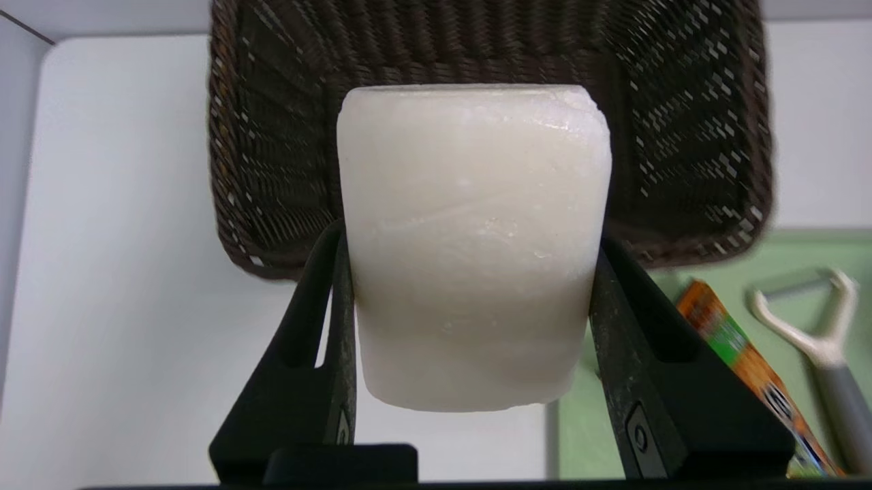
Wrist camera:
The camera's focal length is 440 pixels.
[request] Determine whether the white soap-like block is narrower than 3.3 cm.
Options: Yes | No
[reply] No
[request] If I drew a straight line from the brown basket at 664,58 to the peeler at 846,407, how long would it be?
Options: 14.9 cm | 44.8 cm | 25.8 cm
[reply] 25.8 cm
